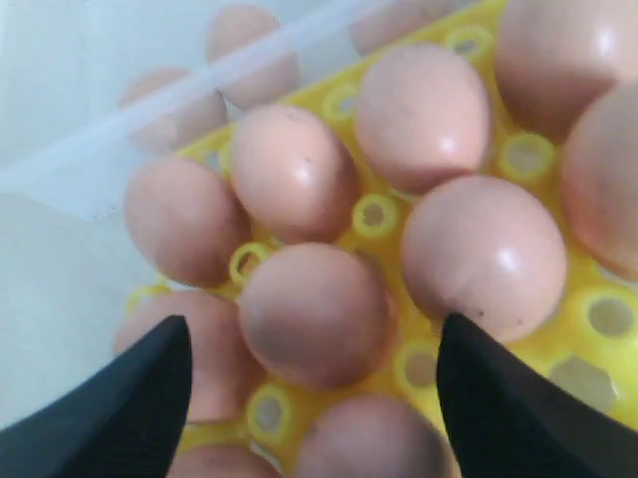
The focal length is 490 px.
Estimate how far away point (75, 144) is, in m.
0.233
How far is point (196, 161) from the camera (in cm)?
18.3
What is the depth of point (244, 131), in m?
0.161
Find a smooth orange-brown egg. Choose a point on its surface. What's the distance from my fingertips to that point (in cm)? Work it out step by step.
Where the fingertips would meet: pixel (314, 349), depth ≈ 12.0 cm
Smooth orange-brown egg: pixel (314, 315), depth ≈ 12.7 cm
Forward = object depth - fingertip depth = 12.7 - 12.0 = 0.7 cm
Right of the fingertips ≈ 0.0 cm
Down from the fingertips ≈ -0.7 cm
Distance = √(forward² + right² + down²) = √(0.7² + 0.0² + (-0.7)²) = 1.0 cm
